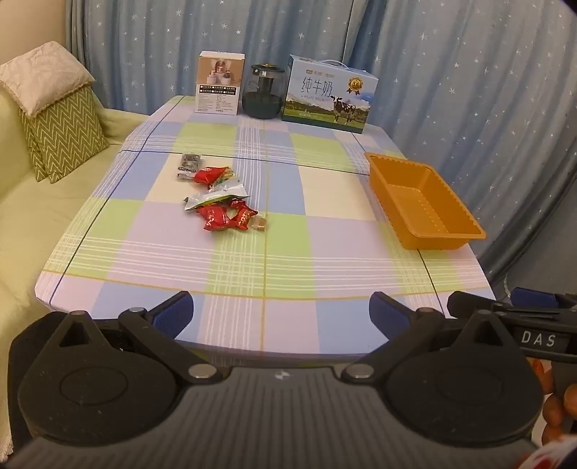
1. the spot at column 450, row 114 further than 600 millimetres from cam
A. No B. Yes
B
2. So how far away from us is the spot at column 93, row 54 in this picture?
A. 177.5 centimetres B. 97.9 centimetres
B
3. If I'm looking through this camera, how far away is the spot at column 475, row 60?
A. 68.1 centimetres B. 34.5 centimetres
A
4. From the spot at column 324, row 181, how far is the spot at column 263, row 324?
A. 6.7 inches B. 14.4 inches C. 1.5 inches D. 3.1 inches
B
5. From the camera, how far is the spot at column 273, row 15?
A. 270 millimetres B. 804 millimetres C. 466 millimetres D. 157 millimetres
B
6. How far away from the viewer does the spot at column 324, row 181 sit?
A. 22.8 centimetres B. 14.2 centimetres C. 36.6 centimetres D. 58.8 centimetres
D
